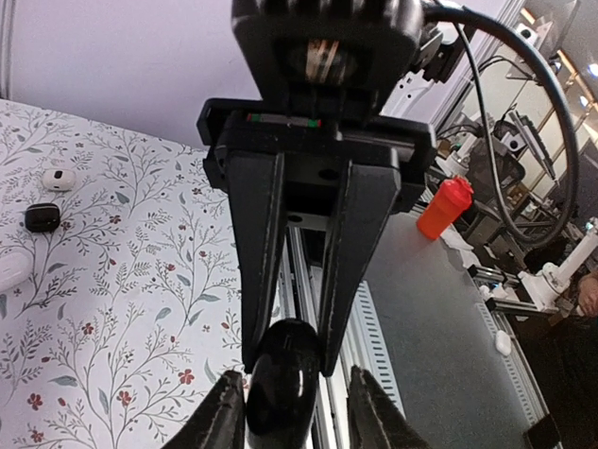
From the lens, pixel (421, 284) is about 63.1 centimeters away.
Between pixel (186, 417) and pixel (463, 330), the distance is 54.1 centimeters.
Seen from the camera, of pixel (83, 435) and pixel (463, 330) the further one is pixel (463, 330).
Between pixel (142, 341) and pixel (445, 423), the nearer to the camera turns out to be pixel (142, 341).
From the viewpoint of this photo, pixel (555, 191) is 256.8 centimeters away.
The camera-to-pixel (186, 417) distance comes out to 27.7 centimeters.
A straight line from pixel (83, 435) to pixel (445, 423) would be 47.2 centimeters long.
